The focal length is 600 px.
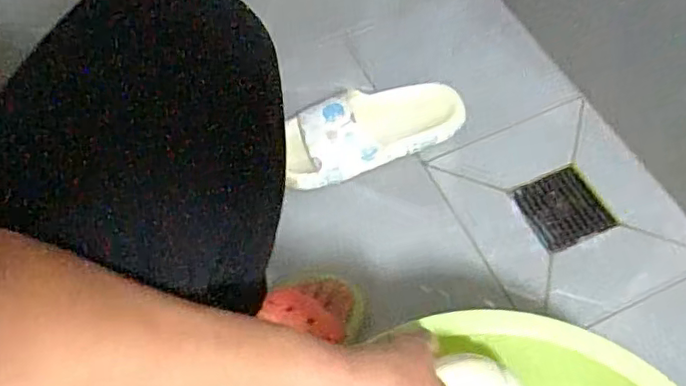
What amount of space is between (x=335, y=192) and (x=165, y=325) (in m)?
0.477

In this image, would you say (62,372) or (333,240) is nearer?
(62,372)

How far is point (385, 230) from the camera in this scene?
0.743 meters

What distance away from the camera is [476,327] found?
50.6 centimetres

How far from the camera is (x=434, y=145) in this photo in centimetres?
79.1

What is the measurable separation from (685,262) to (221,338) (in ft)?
2.010

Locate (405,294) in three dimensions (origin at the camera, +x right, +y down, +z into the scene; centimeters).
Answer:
(7.4, 11.9, 71.2)

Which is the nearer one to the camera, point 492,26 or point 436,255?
point 436,255

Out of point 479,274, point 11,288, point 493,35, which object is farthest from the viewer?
point 493,35

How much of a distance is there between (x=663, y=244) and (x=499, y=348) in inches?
13.47

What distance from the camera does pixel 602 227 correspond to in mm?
747

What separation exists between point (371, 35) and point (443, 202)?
0.936ft

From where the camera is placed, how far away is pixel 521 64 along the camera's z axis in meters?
0.872

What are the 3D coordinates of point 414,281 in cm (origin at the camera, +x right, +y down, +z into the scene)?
(8.5, 10.5, 72.0)

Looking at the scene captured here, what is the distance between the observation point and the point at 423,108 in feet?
2.572

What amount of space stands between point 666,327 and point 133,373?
628mm

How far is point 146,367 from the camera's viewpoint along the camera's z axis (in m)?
0.287

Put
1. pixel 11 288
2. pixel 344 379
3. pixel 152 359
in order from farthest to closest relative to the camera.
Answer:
1. pixel 344 379
2. pixel 152 359
3. pixel 11 288

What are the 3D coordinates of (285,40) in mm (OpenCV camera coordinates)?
(-82, -218, 856)

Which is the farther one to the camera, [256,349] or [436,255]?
[436,255]

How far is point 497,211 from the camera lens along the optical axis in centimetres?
76.3

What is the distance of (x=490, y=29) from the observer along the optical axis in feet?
2.912

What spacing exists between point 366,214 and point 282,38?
0.958 feet
